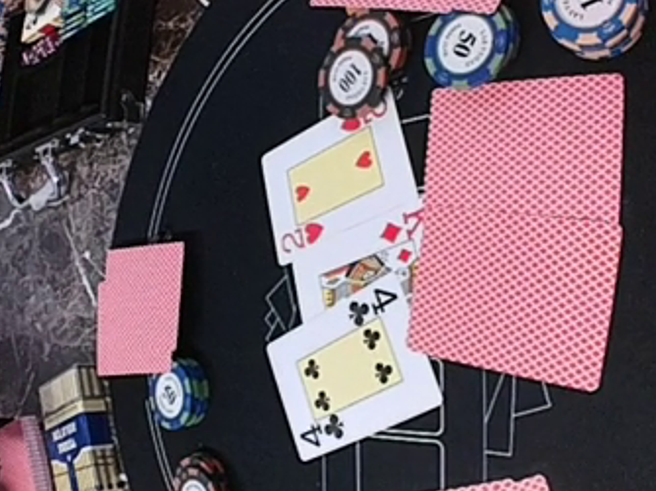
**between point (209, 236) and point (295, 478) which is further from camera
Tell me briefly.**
The more distant is point (209, 236).

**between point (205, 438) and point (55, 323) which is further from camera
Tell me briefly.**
The more distant is point (55, 323).

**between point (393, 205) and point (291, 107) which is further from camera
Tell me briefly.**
The more distant is point (291, 107).

